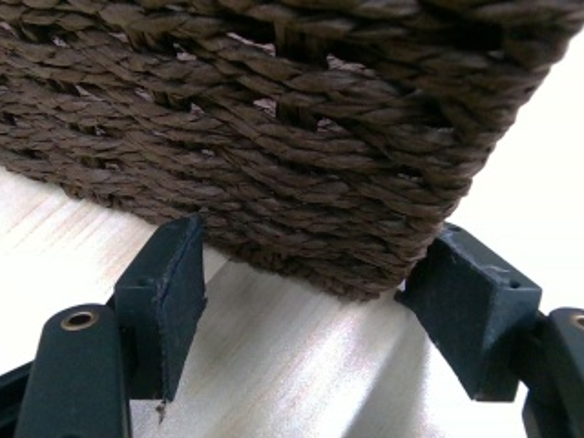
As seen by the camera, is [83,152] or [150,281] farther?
[83,152]

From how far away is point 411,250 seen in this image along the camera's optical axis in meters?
0.07

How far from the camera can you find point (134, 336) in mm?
65

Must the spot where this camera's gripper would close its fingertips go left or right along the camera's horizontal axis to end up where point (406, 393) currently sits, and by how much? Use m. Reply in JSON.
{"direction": "right", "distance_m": 0.024}

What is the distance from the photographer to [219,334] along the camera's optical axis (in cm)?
10.3

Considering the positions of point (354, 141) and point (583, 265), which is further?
point (583, 265)

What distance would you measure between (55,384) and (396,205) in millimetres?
56

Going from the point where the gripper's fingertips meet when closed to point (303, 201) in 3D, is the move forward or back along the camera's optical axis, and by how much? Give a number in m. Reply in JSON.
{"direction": "back", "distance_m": 0.038}

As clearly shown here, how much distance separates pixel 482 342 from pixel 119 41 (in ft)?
0.25

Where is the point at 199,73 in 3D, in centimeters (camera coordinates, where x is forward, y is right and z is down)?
(6.0, -1.4, -2.2)

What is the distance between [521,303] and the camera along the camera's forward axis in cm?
6.3

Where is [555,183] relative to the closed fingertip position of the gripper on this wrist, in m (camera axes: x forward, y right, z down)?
(0.020, 0.083, -0.019)

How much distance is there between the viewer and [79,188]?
11.4 centimetres

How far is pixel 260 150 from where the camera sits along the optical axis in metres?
0.07

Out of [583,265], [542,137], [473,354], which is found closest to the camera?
[473,354]

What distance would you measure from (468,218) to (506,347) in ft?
0.21

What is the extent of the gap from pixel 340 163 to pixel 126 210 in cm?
7.2

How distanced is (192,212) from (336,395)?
5.6cm

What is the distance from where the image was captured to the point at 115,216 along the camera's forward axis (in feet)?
0.38

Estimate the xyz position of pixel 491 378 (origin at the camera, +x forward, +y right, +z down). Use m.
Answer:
(0.069, 0.034, 0.027)

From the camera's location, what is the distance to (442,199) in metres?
0.06

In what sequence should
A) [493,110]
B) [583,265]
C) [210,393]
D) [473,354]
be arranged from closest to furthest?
[493,110]
[473,354]
[210,393]
[583,265]

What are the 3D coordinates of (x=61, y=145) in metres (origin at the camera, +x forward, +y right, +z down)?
(0.090, -0.054, -0.017)

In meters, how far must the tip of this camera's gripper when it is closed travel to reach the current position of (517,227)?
0.07

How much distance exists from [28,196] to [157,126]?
0.261 feet

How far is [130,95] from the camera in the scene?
0.07 meters

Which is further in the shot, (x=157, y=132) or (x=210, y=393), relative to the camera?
(x=210, y=393)
